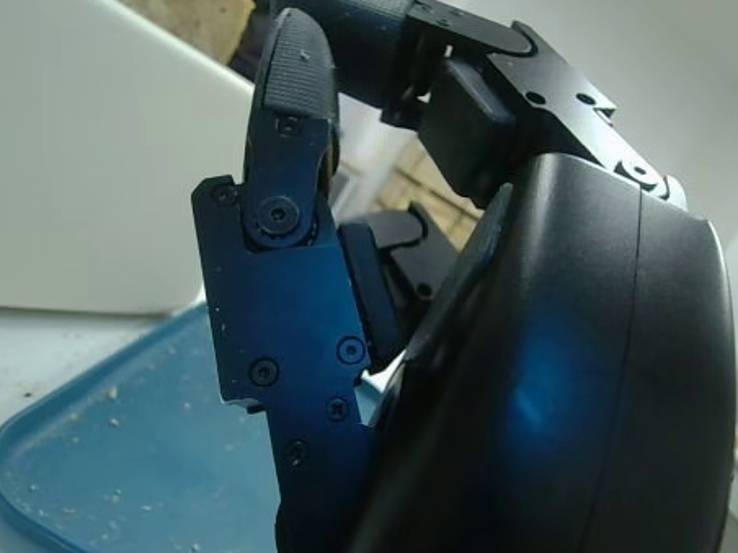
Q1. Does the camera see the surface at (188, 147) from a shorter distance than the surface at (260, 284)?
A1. Nope

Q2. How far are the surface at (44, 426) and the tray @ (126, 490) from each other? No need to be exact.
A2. 0.04 m

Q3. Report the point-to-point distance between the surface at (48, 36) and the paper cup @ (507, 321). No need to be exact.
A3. I'd need a view that shows the paper cup, and this one doesn't.

